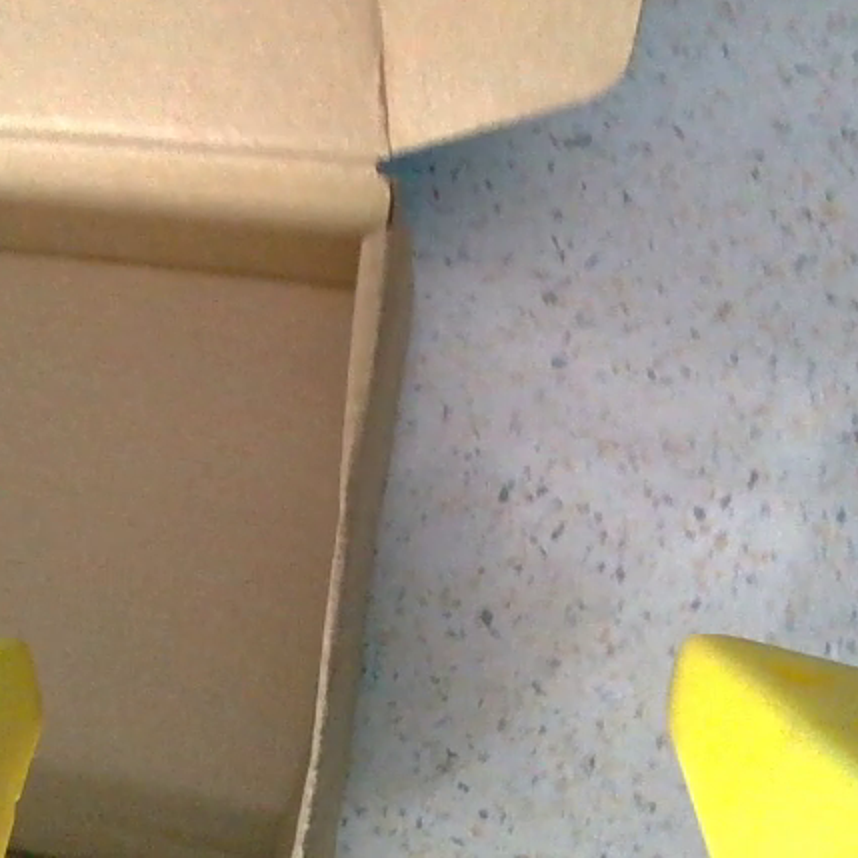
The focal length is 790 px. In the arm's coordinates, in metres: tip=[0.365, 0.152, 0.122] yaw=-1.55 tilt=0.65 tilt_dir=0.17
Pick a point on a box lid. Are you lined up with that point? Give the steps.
Box lid: at (345, 29)
Spot straight below the gripper: (400, 598)
Gap right in the image ≈ -0.004 m
Gap up in the image ≈ 0.112 m
Image right, in the arm's axes = (cos(yaw), sin(yaw)) = (cos(-1.55), sin(-1.55)) = (0.021, -1.000)
Image up, in the arm's axes = (-sin(yaw), cos(yaw)) = (1.000, 0.021)
Move = gap right * image right + gap up * image up = -0.004 * (0.021, -1.000) + 0.112 * (1.000, 0.021) = (0.112, 0.006) m
New position = tip + move = (0.365, 0.152) + (0.112, 0.006) = (0.477, 0.158) m
Distance to move = sqrt(0.112^2 + 0.006^2) = 0.112 m
Lined up (within 0.02 m)? 0.112 >= 0.02, so no
